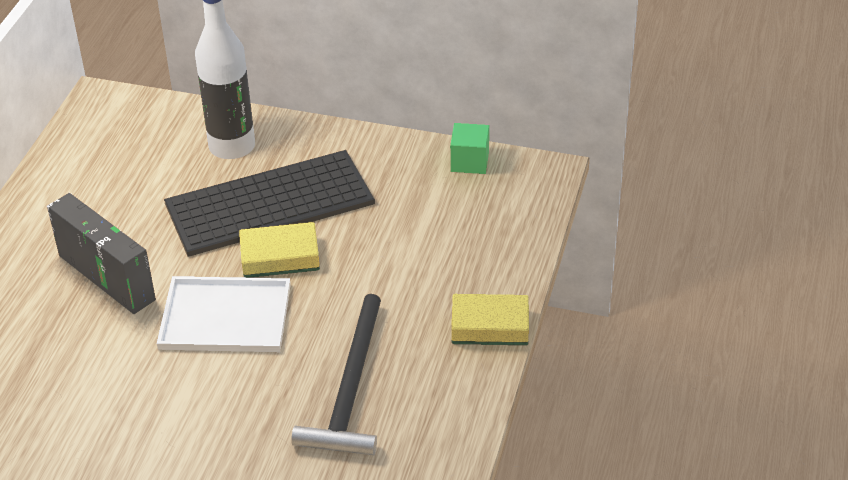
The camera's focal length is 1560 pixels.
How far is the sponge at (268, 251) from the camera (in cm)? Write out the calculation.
Real span: about 11.2 cm
Edges: (241, 254), (317, 246)
Span in the image = sqrt((317 - 241)^2 + (254 - 246)^2) = 76 px
Distance = focal length * real span / span in the image = 1560 * 11.2 / 76 = 229.9 cm
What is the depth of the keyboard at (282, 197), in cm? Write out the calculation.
Real span: about 30.0 cm
Edges: (175, 228), (360, 175)
Span in the image = sqrt((360 - 175)^2 + (228 - 175)^2) = 192 px
Distance = focal length * real span / span in the image = 1560 * 30.0 / 192 = 243.8 cm
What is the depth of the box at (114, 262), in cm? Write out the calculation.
Real span: about 20.1 cm
Edges: (48, 210), (154, 293)
Span in the image = sqrt((154 - 48)^2 + (293 - 210)^2) = 135 px
Distance = focal length * real span / span in the image = 1560 * 20.1 / 135 = 232.3 cm
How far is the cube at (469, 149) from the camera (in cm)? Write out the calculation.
Real span: about 7.6 cm
Edges: (469, 124), (469, 172)
Span in the image = 172 - 124 = 48 px
Distance = focal length * real span / span in the image = 1560 * 7.6 / 48 = 247.0 cm
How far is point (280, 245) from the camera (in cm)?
231.6
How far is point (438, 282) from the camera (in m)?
2.300
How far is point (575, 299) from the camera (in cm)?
323.4
